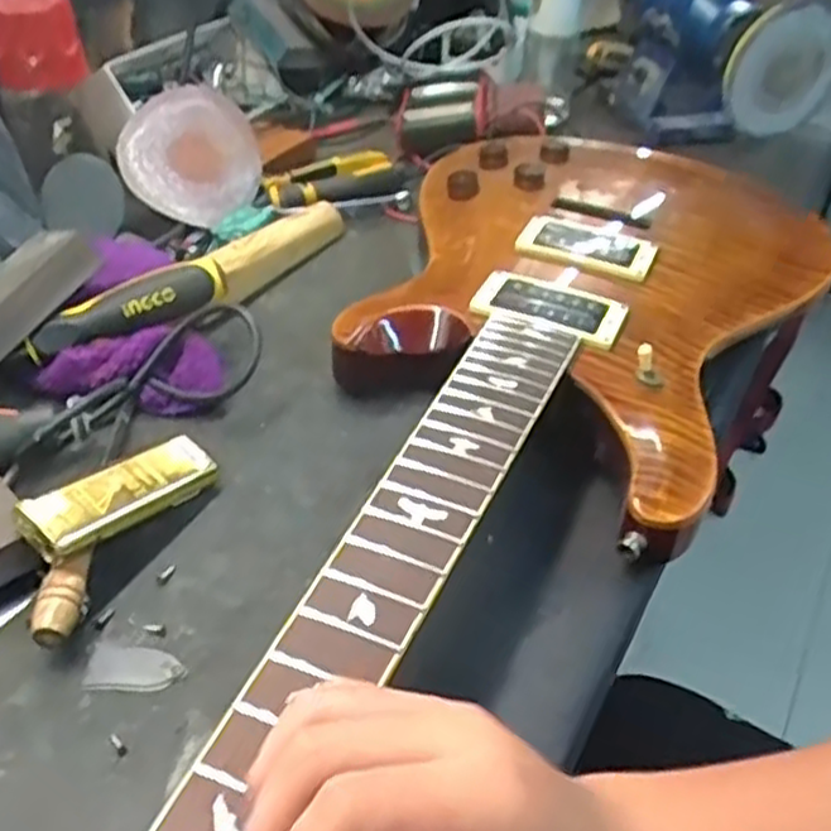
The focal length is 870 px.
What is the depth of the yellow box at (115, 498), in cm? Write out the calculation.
Edge pixels: (22, 537), (212, 459)
Real size: about 10.9 cm
Size in pixels = sqrt((212 - 22)^2 + (537 - 459)^2) = 205 px
Distance from the camera = focal length * real size / size in pixels = 870 * 10.9 / 205 = 46.3 cm
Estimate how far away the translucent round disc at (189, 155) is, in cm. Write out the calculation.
Edge pixels: (115, 154), (261, 154)
Real size: about 11.7 cm
Size in pixels = 261 - 115 = 146 px
Distance from the camera = focal length * real size / size in pixels = 870 * 11.7 / 146 = 69.7 cm
